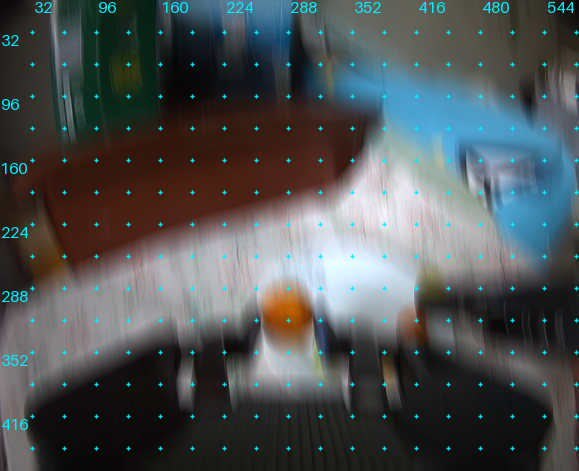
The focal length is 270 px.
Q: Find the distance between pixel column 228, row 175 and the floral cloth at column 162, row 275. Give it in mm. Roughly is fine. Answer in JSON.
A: {"value_mm": 142}
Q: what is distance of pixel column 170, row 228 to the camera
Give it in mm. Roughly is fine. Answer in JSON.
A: {"value_mm": 311}
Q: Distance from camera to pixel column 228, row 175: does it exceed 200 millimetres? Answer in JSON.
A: {"value": true}
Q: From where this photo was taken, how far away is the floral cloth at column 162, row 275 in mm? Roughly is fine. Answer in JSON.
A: {"value_mm": 286}
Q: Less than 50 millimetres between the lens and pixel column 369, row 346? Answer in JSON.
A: {"value": false}
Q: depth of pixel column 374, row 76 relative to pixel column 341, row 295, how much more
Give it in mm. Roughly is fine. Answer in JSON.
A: {"value_mm": 60}
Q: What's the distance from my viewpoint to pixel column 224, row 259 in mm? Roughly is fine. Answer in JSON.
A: {"value_mm": 309}
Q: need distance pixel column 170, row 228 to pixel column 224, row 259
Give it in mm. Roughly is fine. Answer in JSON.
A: {"value_mm": 80}
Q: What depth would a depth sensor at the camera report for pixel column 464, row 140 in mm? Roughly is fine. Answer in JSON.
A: {"value_mm": 256}
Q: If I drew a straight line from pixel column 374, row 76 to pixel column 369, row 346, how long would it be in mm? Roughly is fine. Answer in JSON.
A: {"value_mm": 414}
